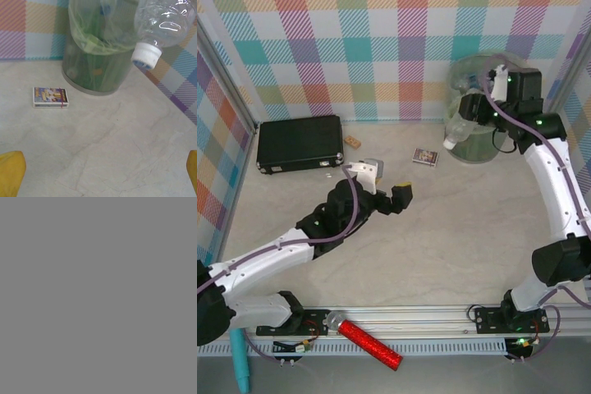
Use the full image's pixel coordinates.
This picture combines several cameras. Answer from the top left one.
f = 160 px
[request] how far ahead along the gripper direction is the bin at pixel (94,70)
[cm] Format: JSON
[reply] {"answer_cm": 36.2}
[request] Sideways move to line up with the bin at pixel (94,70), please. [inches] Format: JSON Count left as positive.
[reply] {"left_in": 1.0}
